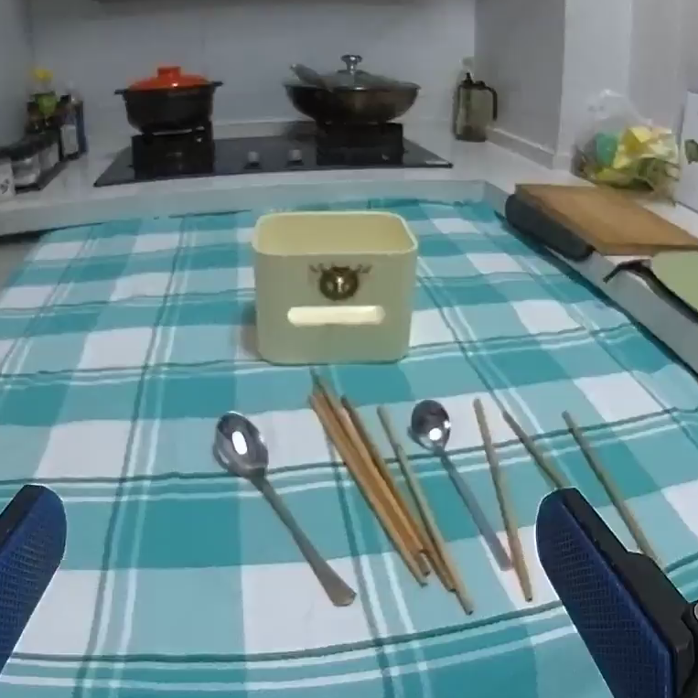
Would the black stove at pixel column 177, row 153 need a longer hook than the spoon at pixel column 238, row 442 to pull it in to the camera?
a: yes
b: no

a

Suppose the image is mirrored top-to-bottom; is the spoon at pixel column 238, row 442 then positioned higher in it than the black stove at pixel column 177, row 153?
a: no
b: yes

b

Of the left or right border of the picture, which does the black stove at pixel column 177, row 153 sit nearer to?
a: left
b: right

a

